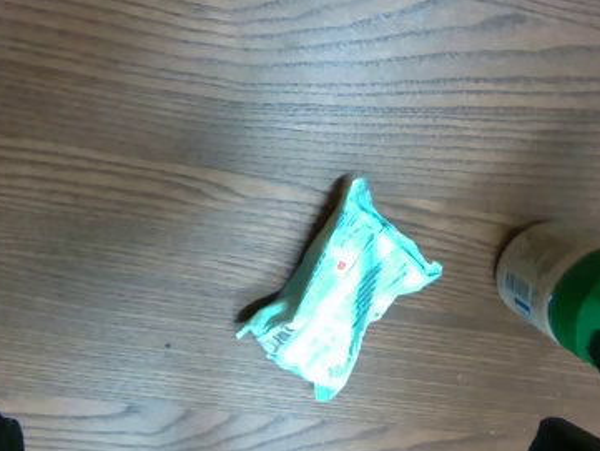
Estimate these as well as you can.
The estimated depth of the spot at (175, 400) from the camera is 14 inches.
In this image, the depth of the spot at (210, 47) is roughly 12 inches.
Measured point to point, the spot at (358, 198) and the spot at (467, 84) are 4 inches apart.
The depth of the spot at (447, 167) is 14 inches.
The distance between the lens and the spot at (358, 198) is 12 inches.
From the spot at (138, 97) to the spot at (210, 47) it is 2 inches.
